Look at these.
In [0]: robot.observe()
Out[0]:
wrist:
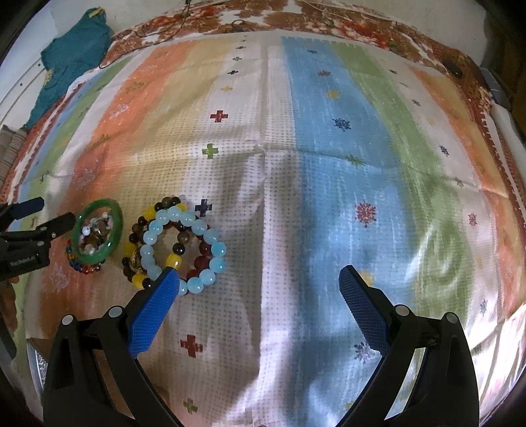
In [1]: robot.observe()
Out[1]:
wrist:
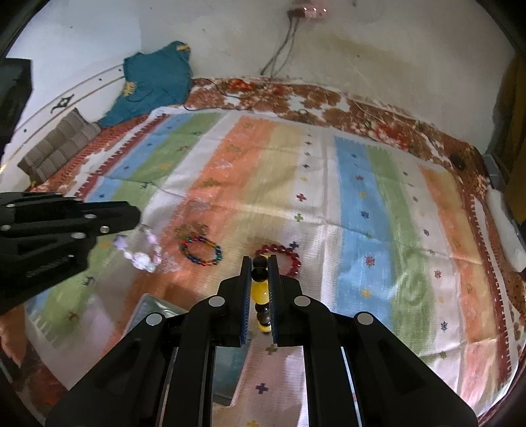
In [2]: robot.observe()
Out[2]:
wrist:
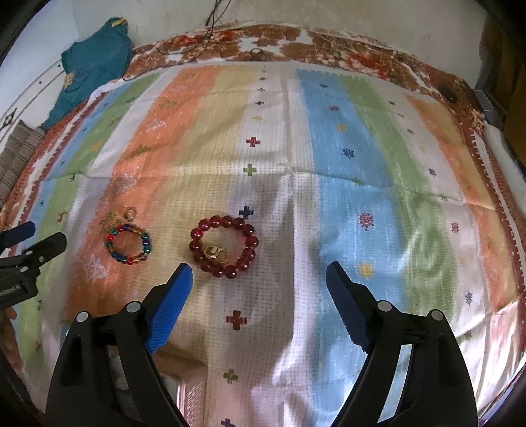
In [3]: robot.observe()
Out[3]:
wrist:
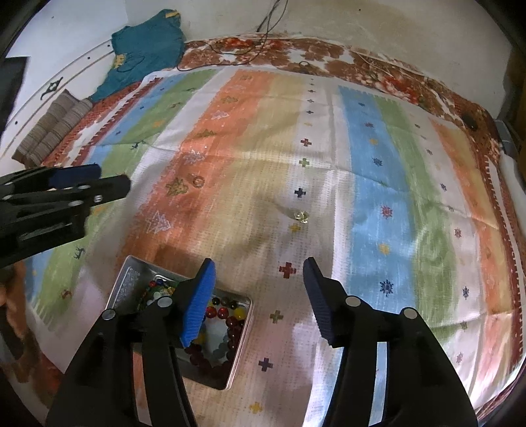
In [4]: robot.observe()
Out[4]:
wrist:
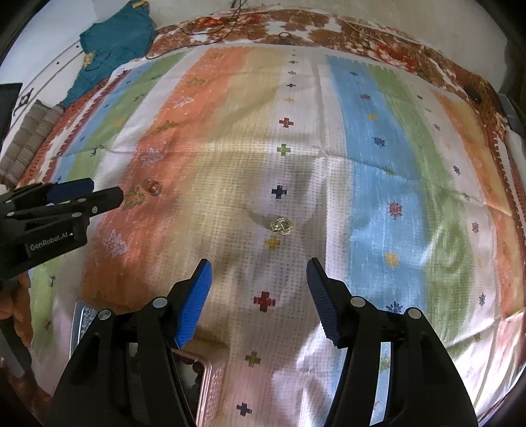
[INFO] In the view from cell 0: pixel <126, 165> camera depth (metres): 0.192
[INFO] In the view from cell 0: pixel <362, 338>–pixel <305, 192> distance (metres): 0.132
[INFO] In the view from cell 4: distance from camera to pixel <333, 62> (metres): 0.367
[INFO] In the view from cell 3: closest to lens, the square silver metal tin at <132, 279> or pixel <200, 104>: square silver metal tin at <132, 279>
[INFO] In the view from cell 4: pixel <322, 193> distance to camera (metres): 0.215
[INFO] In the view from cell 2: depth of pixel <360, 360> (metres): 0.146
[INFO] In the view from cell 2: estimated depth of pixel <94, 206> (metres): 0.230
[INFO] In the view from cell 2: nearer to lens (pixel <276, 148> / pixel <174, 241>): pixel <174, 241>
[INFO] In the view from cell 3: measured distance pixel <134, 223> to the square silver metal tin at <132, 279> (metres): 0.110
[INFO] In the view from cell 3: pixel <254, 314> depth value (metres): 0.209
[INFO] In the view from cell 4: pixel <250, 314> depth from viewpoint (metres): 0.172
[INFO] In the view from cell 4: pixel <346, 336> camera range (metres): 0.064
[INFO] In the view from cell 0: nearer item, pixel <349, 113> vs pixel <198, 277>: pixel <198, 277>
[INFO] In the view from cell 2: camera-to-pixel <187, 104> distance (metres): 0.339
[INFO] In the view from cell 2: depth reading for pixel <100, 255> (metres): 0.196
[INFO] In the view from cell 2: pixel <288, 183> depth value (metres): 0.240
